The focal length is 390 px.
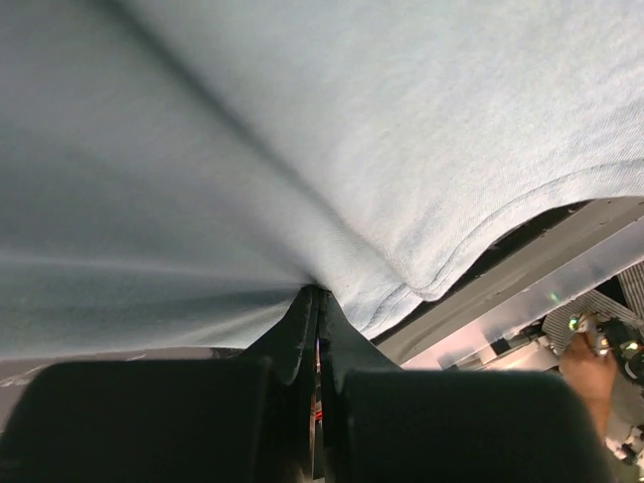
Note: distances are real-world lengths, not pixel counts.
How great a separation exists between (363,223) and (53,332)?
3.87 inches

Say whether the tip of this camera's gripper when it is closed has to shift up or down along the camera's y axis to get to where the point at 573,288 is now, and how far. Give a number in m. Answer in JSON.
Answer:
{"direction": "down", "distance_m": 0.037}

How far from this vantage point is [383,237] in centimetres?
15.2

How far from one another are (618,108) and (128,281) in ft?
0.565

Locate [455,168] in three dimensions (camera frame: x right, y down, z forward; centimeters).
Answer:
(4.7, -2.7, 14.0)

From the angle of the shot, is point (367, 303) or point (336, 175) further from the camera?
point (367, 303)

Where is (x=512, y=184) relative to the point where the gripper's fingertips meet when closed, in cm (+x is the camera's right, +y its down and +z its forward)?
(7.9, -4.4, 1.0)

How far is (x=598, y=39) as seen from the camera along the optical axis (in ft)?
0.375

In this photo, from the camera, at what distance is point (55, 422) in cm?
3.0

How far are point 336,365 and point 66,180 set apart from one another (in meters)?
0.065

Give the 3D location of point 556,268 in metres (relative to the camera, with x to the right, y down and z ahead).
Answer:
(0.196, 0.019, 0.327)

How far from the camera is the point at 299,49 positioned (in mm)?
83

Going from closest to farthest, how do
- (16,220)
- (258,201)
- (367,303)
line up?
(16,220) → (258,201) → (367,303)

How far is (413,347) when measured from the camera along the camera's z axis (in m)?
0.349

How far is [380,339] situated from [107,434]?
26.8 centimetres

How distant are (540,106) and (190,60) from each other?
114 mm

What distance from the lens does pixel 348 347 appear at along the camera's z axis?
88mm

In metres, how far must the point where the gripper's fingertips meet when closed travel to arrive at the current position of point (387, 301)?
0.064

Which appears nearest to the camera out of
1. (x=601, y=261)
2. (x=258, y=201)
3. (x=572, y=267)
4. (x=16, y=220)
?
(x=16, y=220)

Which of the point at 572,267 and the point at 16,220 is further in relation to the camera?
the point at 572,267

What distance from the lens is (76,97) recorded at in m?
0.068

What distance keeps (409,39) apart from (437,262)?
0.110 metres

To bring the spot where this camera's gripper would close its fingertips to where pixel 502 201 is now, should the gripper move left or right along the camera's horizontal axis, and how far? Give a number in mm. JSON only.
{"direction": "right", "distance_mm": 78}

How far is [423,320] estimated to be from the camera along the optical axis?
0.935 feet

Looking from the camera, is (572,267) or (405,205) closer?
(405,205)

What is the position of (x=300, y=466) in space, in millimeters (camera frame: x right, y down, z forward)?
(-4, 41, 72)

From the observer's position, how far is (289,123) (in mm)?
96
